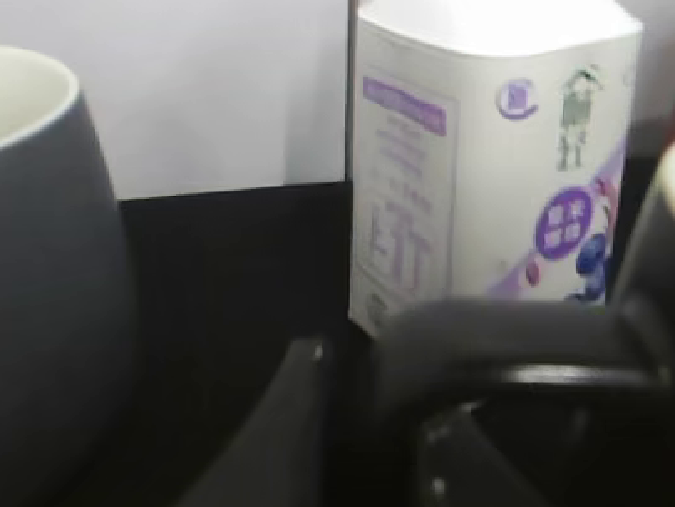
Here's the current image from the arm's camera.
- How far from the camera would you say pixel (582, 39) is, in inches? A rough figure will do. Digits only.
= 7
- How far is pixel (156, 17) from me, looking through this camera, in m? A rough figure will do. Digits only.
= 0.28
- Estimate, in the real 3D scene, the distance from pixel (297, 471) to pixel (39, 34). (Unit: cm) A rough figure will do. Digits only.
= 23
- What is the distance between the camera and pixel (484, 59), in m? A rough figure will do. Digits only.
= 0.17
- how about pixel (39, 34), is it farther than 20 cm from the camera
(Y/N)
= Y.
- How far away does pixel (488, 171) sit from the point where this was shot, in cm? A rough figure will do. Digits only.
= 18
